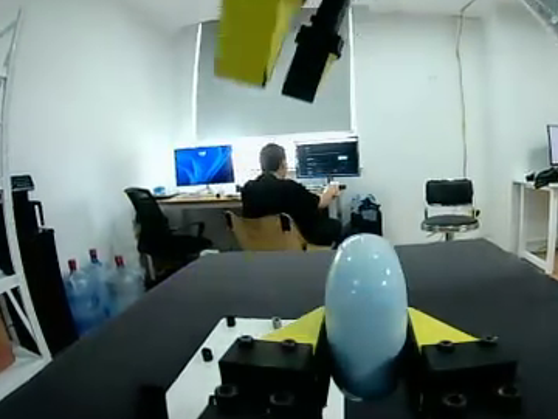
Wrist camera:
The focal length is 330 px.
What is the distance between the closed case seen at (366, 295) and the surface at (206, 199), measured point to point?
243 centimeters or so.
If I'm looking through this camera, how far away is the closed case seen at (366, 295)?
The camera is 9 centimeters from the closed case seen at (366, 295).
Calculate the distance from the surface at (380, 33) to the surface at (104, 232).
Straight line: 285 centimeters.
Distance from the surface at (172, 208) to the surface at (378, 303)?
Roughly 296 centimeters in a straight line.
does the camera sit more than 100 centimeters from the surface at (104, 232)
yep
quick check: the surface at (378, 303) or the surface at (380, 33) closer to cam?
That's the surface at (378, 303).
